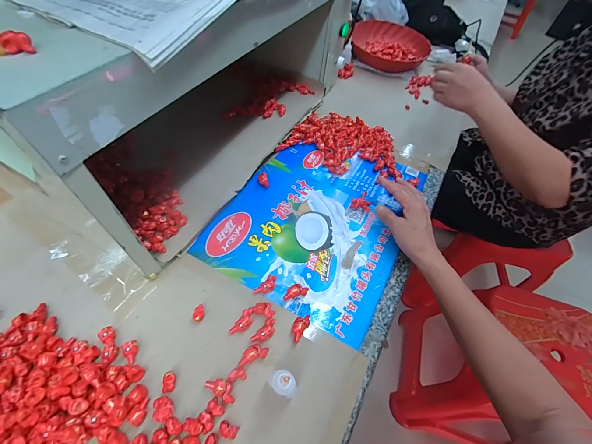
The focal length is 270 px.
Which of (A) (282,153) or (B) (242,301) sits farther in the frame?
(A) (282,153)

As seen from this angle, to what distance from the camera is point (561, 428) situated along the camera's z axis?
28.6cm

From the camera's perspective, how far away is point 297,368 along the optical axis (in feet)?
1.14

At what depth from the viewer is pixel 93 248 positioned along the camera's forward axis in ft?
1.41

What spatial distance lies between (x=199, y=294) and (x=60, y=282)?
0.652 feet

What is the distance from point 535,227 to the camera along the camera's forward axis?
0.70m

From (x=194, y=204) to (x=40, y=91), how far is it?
0.908 feet

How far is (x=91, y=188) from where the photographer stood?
0.26 metres

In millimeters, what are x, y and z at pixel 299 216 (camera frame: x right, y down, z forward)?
(7, -10, 486)

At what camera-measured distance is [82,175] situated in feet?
0.80

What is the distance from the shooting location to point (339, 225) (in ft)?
1.57

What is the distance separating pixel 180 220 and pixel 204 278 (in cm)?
9.9

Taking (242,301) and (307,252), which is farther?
(307,252)

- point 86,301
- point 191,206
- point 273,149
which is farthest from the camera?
point 273,149

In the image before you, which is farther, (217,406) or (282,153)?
(282,153)

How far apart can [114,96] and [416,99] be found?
0.73 m

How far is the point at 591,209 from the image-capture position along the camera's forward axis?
2.082 ft

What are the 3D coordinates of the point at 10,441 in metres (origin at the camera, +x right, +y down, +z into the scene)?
(-0.276, 0.212, 0.265)

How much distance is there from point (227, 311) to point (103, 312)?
0.16 metres

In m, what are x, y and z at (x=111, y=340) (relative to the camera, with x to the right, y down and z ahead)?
(-0.232, 0.149, 0.344)

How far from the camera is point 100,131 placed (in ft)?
0.79

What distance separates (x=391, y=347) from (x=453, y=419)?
294 millimetres

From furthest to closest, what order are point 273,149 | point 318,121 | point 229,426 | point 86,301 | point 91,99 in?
point 318,121 → point 273,149 → point 86,301 → point 229,426 → point 91,99
